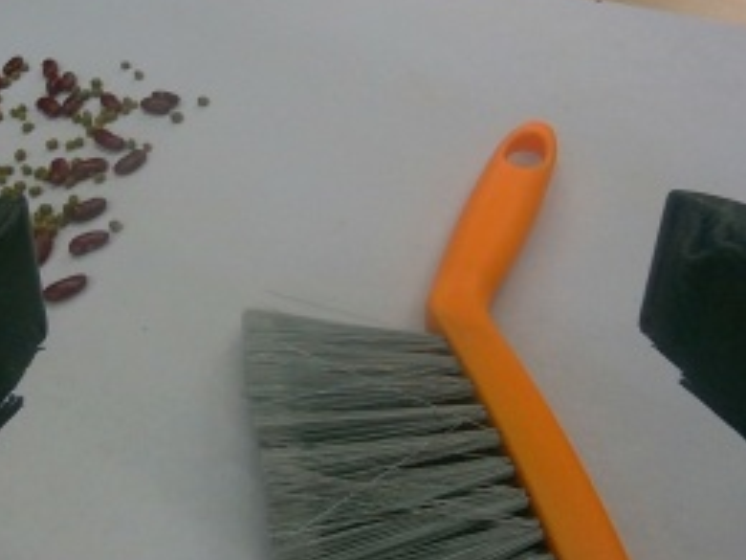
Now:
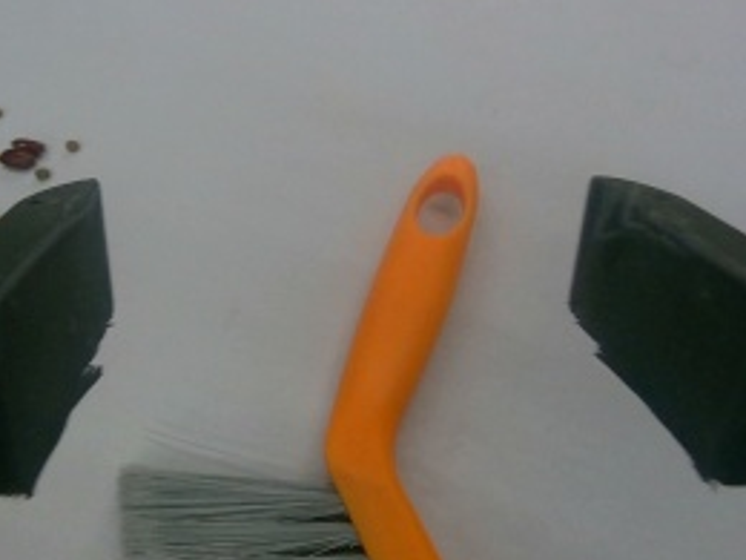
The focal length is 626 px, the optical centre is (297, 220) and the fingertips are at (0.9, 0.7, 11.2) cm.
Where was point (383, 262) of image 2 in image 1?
[477, 185]
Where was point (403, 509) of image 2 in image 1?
[500, 346]
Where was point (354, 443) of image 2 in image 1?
[455, 297]
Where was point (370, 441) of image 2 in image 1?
[470, 298]
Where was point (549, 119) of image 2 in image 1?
[613, 114]
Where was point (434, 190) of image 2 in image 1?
[520, 142]
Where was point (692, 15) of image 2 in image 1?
[737, 57]
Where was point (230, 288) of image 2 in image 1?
[337, 204]
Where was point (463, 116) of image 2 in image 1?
[539, 105]
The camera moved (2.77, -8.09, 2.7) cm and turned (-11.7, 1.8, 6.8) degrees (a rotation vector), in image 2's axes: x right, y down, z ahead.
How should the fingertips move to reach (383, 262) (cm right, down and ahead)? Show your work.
Same point in image 1: (477, 185)
Lens distortion: small
Corrected for the turn = (477, 185) rotated by (11.7, -1.8, -6.8) degrees = (449, 34)
Shift in y = 34 - 262 = -228 px
Pixels from centre = 34 - 220 = -186 px
Depth = (focal length × move down - pixels from centre × move ahead) / shift = (626 × (-8.09) - (-186) × 2.7) / (-228) = (-5064.34 - (-502.2)) / (-228) = -4562.14 / (-228) = 20.0 cm
Right of the camera = (x - centre x) × depth / focal length = (383 - 297) × 20.0 / 626 = 2.7 cm
Down from the camera = (y - centre y) × depth / focal length = (262 - 220) × 20.0 / 626 = 1.3 cm
Offset = (right, down, depth) - fingertips = (2.7, 1.3, 20.0) - (0.9, 0.7, 11.2) = (1.8, 0.6, 8.8) cm
Is that point where the fingertips would close? no
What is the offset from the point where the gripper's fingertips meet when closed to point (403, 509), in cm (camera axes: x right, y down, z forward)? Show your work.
Same point in image 1: (500, 346)
Lens distortion: small
Corrected for the turn = (500, 346) rotated by (11.7, -1.8, -6.8) degrees = (481, 193)
Shift in y = 193 - 509 = -316 px
Pixels from centre = 193 - 220 = -27 px
Depth = (focal length × move down - pixels from centre × move ahead) / shift = (626 × (-8.09) - (-27) × 2.7) / (-316) = (-5064.34 - (-72.9)) / (-316) = -4991.44 / (-316) = 15.8 cm
Right of the camera = (x - centre x) × depth / focal length = (403 - 297) × 15.8 / 626 = 2.7 cm
Down from the camera = (y - centre y) × depth / focal length = (509 - 220) × 15.8 / 626 = 7.3 cm
Offset = (right, down, depth) - fingertips = (2.7, 7.3, 15.8) - (0.9, 0.7, 11.2) = (1.8, 6.6, 4.6) cm
Is that point where the fingertips would close? no
